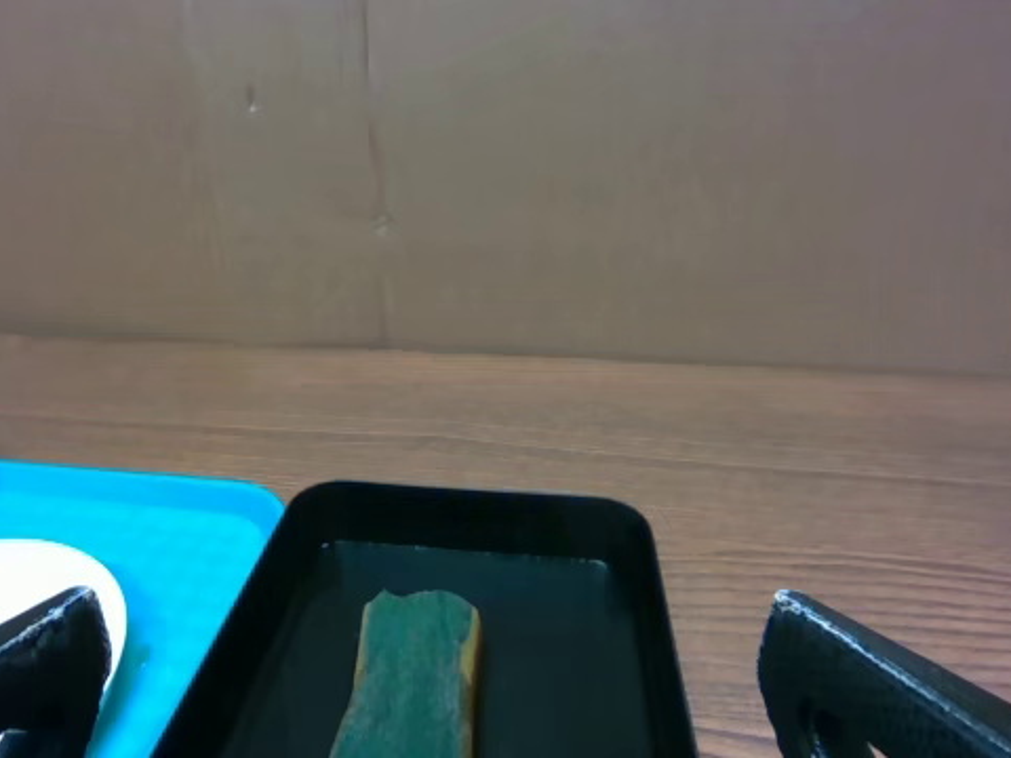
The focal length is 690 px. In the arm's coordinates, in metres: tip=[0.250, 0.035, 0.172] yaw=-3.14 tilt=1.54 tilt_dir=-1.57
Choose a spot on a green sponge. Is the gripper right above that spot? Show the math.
Green sponge: at (409, 708)
Where the gripper would land: below the image
Error right in the image ≈ -0.013 m
Error up in the image ≈ 0.110 m
Image right, in the arm's axes = (cos(yaw), sin(yaw)) = (cos(-3.14), sin(-3.14)) = (-1.000, -0.002)
Image up, in the arm's axes = (-sin(yaw), cos(yaw)) = (0.002, -1.000)
Move = error right · image right + error up · image up = -0.013 · (-1.000, -0.002) + 0.110 · (0.002, -1.000) = (0.013, -0.110) m
New position = tip + move = (0.250, 0.035) + (0.013, -0.110) = (0.263, -0.075) m
Distance to move = √(0.013² + (-0.110)²) = 0.111 m
Lined up (within 0.02 m)? 0.111 ≥ 0.02, so no
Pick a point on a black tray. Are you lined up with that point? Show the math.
Black tray: at (546, 556)
Where the gripper would land: below the image
Error right in the image ≈ 0.057 m
Error up in the image ≈ 0.220 m
Image right, in the arm's axes = (cos(yaw), sin(yaw)) = (cos(-3.14), sin(-3.14)) = (-1.000, -0.002)
Image up, in the arm's axes = (-sin(yaw), cos(yaw)) = (0.002, -1.000)
Move = error right · image right + error up · image up = 0.057 · (-1.000, -0.002) + 0.220 · (0.002, -1.000) = (-0.057, -0.220) m
New position = tip + move = (0.250, 0.035) + (-0.057, -0.220) = (0.193, -0.185) m
Distance to move = √((-0.057)² + (-0.220)²) = 0.227 m
Lined up (within 0.02 m)? 0.227 ≥ 0.02, so no
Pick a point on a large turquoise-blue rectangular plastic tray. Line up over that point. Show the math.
Large turquoise-blue rectangular plastic tray: at (175, 529)
Where the gripper would land: below the image
Error right in the image ≈ -0.159 m
Error up in the image ≈ 0.256 m
Image right, in the arm's axes = (cos(yaw), sin(yaw)) = (cos(-3.14), sin(-3.14)) = (-1.000, -0.002)
Image up, in the arm's axes = (-sin(yaw), cos(yaw)) = (0.002, -1.000)
Move = error right · image right + error up · image up = -0.159 · (-1.000, -0.002) + 0.256 · (0.002, -1.000) = (0.160, -0.256) m
New position = tip + move = (0.250, 0.035) + (0.160, -0.256) = (0.410, -0.221) m
Distance to move = √(0.160² + (-0.256)²) = 0.302 m
Lined up before moving (within 0.02 m)? 0.302 ≥ 0.02, so no
